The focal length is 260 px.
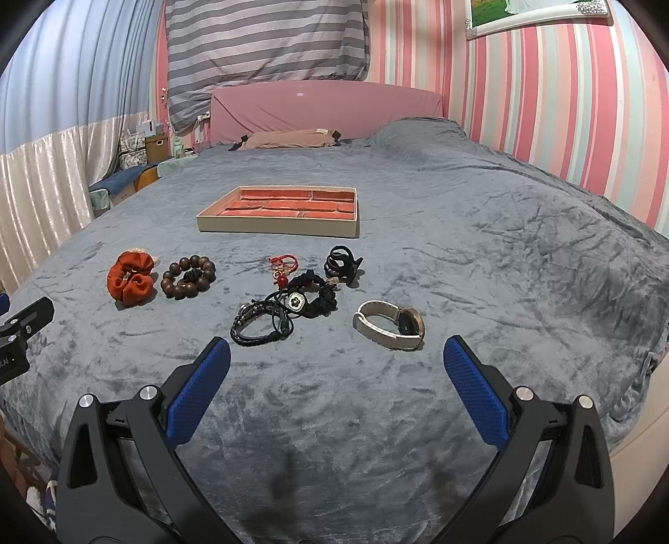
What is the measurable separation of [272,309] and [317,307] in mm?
54

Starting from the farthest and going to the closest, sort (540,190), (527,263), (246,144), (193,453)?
1. (246,144)
2. (540,190)
3. (527,263)
4. (193,453)

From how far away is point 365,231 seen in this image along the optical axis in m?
0.507

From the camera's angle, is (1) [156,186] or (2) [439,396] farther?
(1) [156,186]

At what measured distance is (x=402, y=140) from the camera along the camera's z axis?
140.4cm

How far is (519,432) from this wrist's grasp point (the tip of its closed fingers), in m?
0.097

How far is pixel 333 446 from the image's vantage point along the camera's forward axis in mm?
171

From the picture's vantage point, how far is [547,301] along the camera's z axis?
31.9cm

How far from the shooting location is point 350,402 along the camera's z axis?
0.684 feet

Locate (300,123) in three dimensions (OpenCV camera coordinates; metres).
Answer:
(-0.277, -1.143, 1.832)

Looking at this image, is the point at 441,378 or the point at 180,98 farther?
the point at 180,98

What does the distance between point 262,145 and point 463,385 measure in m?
1.839

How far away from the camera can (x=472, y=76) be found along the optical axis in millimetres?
1313

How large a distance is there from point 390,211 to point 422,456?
0.532 metres

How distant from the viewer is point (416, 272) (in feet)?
1.278

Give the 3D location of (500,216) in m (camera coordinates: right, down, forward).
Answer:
(0.384, -0.115, 0.504)

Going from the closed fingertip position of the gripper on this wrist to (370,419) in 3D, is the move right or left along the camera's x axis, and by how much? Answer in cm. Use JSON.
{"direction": "right", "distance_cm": 3.0}

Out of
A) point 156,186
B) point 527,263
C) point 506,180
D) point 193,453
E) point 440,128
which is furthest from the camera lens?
point 440,128

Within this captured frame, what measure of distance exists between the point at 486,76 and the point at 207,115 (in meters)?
2.202

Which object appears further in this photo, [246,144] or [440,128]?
[246,144]

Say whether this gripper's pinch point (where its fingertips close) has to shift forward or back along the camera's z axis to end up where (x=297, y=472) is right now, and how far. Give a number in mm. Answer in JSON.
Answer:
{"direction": "forward", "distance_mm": 20}

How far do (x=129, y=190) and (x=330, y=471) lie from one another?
7.377 ft

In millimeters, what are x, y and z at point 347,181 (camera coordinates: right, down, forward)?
(44, -287, 846)

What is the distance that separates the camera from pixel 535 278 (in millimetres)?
361

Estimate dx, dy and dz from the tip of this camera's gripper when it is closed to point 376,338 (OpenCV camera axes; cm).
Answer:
(4.5, 4.2, 14.4)

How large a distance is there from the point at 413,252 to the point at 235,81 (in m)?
2.180

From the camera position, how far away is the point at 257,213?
0.578 meters
